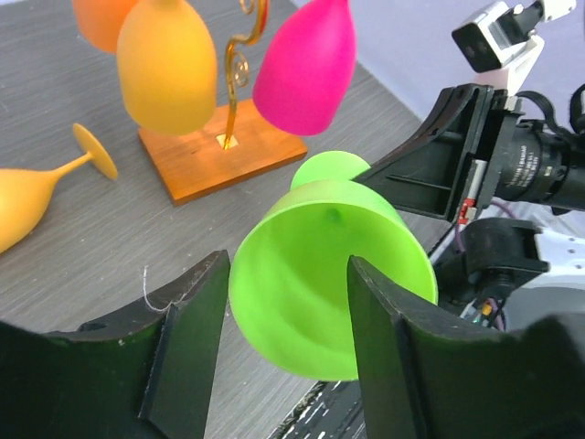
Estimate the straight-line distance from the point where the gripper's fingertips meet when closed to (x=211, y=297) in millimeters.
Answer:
41

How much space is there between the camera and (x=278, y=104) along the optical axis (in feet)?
1.024

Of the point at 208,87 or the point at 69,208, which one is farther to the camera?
the point at 69,208

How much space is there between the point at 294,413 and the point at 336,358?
0.271 meters

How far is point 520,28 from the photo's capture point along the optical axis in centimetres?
24.4

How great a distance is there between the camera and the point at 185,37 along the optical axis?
248 mm

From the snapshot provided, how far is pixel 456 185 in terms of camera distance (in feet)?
0.869

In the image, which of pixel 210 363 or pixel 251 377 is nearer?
pixel 210 363

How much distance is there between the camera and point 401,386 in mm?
77

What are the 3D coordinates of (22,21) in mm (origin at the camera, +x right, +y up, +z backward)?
(-401, 296, -525)

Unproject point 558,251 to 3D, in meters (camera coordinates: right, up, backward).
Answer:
(0.299, -0.034, -0.398)

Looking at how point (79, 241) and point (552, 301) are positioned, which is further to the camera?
point (552, 301)

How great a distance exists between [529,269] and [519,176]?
173 millimetres

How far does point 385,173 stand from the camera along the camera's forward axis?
10.86 inches

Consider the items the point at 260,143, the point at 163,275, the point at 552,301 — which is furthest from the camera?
the point at 552,301

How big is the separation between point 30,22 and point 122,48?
0.418m

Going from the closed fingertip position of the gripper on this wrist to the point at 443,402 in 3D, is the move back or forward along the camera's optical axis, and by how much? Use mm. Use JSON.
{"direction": "back", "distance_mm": 89}

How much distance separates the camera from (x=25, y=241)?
1.291 ft

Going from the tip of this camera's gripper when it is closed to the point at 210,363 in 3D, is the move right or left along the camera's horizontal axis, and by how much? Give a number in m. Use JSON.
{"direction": "left", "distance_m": 0.025}

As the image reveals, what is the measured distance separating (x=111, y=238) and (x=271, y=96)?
259mm

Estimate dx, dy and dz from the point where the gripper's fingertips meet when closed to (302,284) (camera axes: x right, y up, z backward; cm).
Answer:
(0.7, -1.8, -4.6)

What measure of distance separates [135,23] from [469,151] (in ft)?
0.820

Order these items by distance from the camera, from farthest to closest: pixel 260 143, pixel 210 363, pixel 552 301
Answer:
pixel 552 301 > pixel 260 143 > pixel 210 363

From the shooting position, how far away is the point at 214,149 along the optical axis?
0.494m

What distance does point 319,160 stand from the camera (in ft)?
0.956

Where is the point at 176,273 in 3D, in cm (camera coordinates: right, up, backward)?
(-13.8, -6.2, -42.5)

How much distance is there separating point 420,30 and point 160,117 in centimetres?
56.2
